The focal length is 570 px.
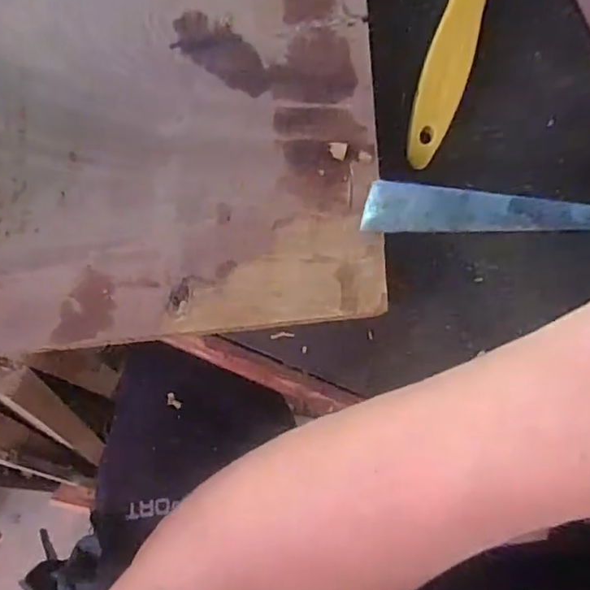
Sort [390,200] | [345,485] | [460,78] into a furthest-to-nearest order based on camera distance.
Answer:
1. [460,78]
2. [390,200]
3. [345,485]

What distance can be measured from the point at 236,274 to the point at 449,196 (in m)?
0.09

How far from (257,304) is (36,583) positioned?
307mm

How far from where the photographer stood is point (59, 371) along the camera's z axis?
0.50 metres

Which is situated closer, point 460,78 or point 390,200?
point 390,200

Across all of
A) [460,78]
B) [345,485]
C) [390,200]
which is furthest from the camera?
[460,78]

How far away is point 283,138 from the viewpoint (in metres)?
0.26

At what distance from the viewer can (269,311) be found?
10.03 inches

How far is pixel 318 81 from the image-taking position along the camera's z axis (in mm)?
265

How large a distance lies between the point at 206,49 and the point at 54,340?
15.3 cm

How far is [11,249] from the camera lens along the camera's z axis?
249mm

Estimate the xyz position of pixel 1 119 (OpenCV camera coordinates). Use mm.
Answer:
(-143, -86, 256)

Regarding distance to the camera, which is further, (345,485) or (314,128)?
(314,128)

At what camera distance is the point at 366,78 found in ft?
0.88

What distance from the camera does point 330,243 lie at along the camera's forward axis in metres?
0.26

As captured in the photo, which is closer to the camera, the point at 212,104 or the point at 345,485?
the point at 345,485

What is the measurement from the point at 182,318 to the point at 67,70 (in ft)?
0.43

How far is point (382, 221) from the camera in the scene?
0.25m

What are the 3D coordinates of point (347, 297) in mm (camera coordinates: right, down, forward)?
(20, 1, 255)

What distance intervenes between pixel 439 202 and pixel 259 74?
0.10 metres

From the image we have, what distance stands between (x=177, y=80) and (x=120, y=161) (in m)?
0.05

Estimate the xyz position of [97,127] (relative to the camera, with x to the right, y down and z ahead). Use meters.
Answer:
(-0.094, -0.079, 0.256)

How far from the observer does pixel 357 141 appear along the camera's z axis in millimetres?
262
